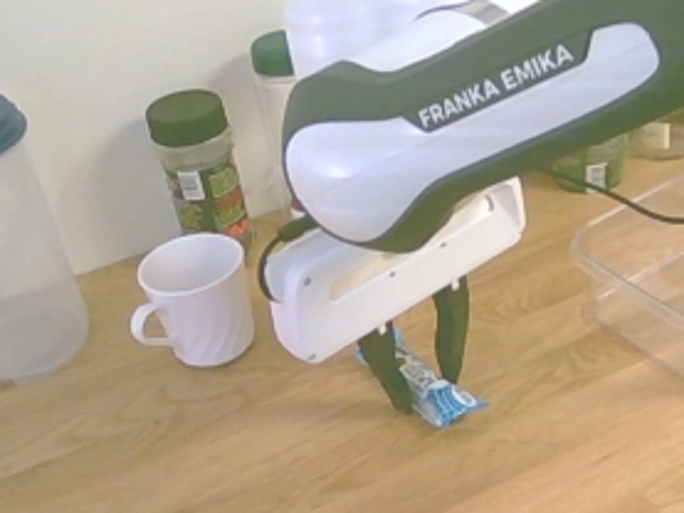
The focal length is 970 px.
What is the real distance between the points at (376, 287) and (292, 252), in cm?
6.5
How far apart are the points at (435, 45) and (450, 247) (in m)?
0.217
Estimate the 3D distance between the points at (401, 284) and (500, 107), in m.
0.275
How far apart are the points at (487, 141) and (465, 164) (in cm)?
1.7
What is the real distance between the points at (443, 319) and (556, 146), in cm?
33.9
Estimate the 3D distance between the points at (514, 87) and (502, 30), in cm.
2.3
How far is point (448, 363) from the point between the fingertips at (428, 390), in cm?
2.6
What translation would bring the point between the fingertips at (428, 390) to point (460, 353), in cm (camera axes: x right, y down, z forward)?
2.5, -2.9, -0.9
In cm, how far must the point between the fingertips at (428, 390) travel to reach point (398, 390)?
4.4
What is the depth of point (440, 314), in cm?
71.7
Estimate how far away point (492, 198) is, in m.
0.681
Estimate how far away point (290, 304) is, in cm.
60.2
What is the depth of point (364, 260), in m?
0.624
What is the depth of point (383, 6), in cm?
52.5
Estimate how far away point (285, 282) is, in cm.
59.9
